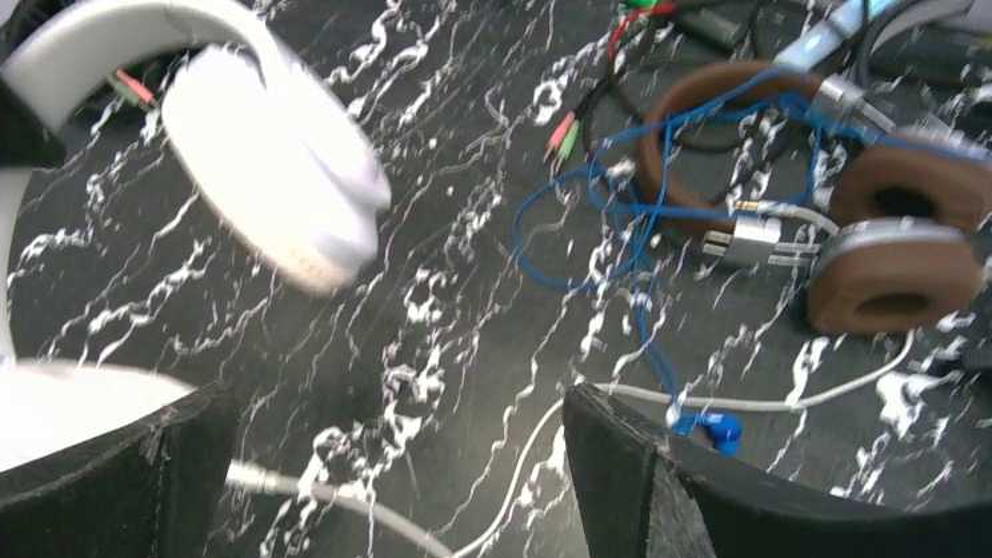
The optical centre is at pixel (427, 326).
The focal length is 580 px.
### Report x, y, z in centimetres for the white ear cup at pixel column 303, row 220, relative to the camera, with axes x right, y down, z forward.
-3.9, -3.3, 18.4

